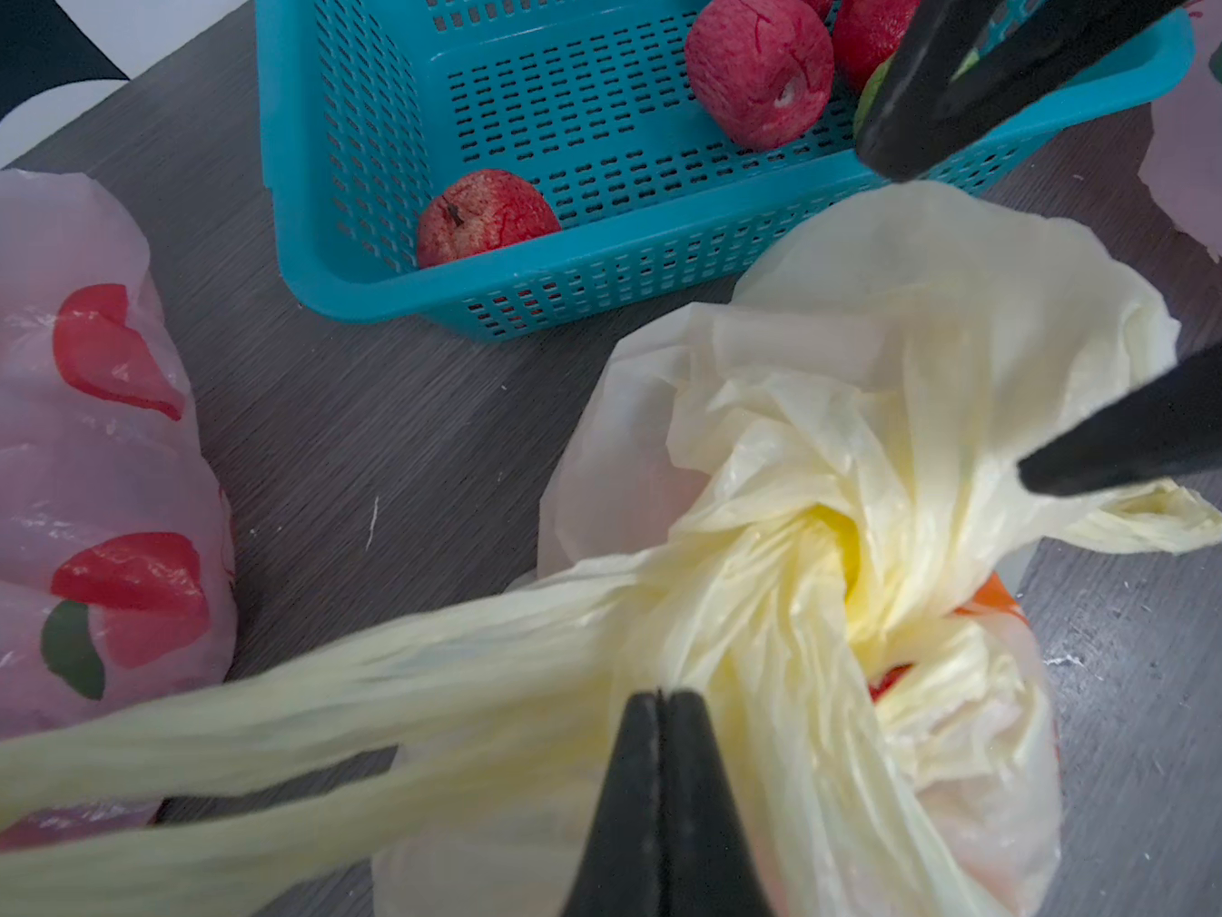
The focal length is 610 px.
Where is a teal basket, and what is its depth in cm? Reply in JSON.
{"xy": [477, 5], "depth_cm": 36.8}
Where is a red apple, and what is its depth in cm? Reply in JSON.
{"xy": [489, 213], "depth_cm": 26.1}
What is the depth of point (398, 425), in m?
0.299
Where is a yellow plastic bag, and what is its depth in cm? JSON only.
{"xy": [847, 542], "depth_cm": 10.8}
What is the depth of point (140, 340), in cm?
25.1
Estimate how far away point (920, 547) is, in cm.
10.7
